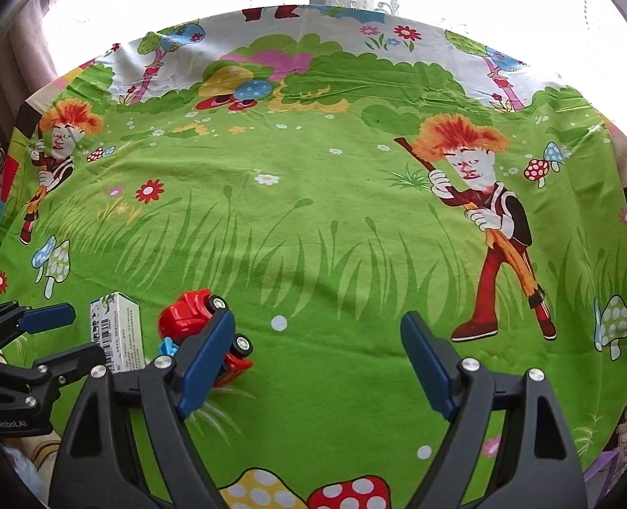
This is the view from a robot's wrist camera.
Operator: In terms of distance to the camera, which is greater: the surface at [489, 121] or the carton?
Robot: The surface at [489, 121].
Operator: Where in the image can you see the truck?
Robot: [192, 320]
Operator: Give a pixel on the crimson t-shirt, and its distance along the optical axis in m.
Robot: I don't see the crimson t-shirt anywhere in the frame.
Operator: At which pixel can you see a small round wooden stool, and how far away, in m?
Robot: I can't spot any small round wooden stool.
